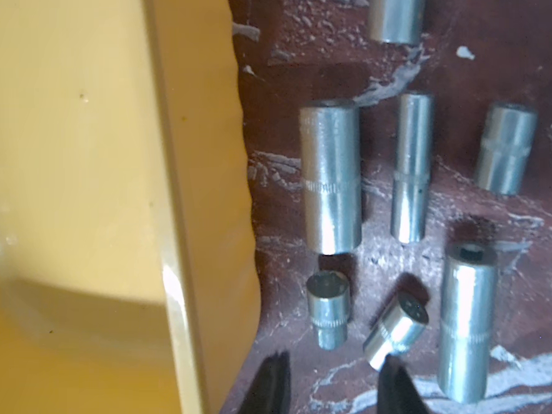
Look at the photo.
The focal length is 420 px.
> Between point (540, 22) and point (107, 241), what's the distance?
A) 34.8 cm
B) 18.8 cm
B
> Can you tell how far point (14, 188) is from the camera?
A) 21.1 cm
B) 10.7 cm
A
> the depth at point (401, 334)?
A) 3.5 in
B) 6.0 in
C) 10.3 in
B
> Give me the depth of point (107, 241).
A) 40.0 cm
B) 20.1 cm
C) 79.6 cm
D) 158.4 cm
B
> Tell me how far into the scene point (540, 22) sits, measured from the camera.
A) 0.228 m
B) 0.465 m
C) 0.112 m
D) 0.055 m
C
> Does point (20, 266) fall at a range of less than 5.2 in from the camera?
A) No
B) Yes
A
